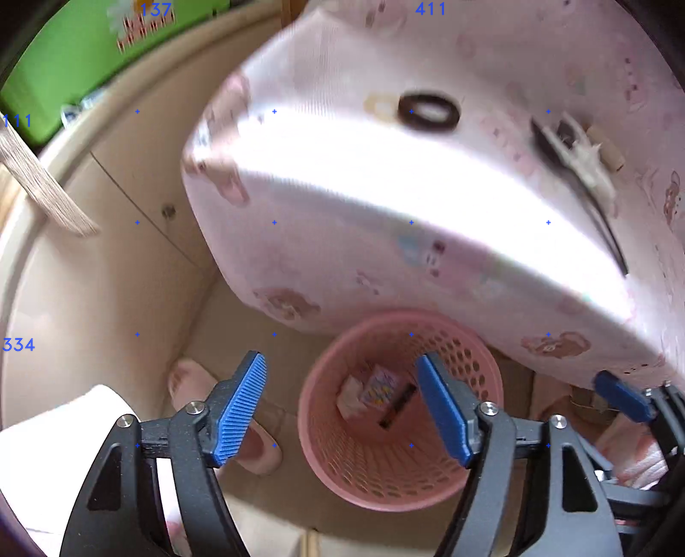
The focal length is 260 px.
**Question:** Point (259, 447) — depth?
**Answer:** Roughly 41.1 cm.

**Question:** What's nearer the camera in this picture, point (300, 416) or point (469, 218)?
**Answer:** Point (469, 218).

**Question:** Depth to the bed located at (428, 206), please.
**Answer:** Roughly 9.6 cm.

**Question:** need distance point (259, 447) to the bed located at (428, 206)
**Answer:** Roughly 49.6 cm.

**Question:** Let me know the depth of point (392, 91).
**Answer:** Roughly 12.7 cm.

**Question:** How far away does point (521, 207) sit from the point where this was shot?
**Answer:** Roughly 9.9 cm.

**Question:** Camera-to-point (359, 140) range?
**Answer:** Roughly 10.9 cm.

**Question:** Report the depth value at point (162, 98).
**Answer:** Roughly 20.9 cm.

